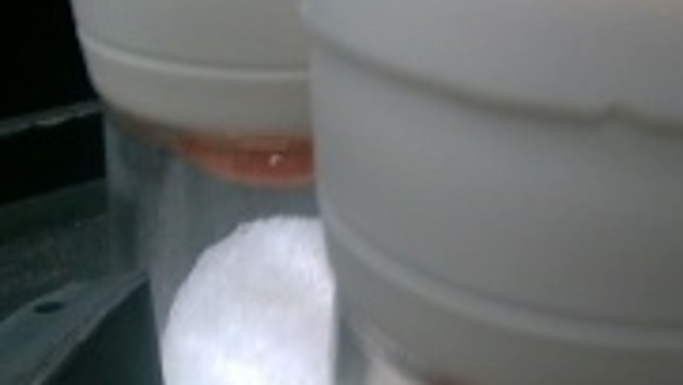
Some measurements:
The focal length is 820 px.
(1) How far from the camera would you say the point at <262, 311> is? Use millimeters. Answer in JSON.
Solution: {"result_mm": 115}
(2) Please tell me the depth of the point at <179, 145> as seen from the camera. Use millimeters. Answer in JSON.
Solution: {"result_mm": 106}
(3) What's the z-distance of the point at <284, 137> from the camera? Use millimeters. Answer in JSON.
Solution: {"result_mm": 101}
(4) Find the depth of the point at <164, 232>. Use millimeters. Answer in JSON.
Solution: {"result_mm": 116}
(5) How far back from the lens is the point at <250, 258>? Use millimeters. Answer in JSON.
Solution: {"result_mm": 112}
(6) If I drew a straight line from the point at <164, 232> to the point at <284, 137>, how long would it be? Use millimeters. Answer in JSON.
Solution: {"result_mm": 26}
